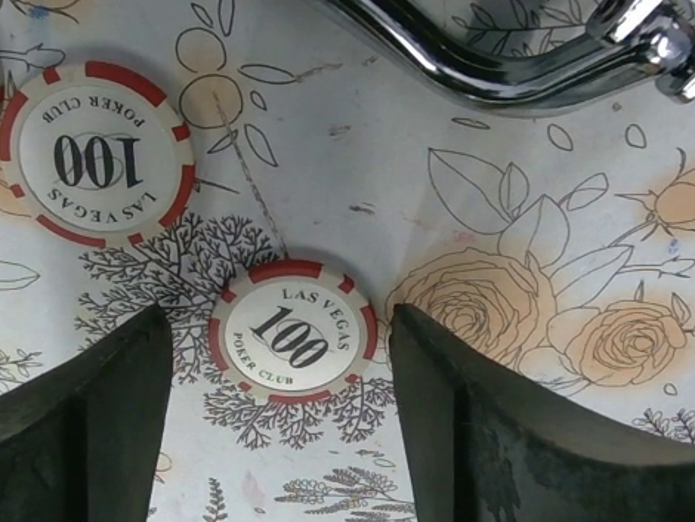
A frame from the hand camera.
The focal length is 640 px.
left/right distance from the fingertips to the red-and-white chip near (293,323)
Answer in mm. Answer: 3mm right
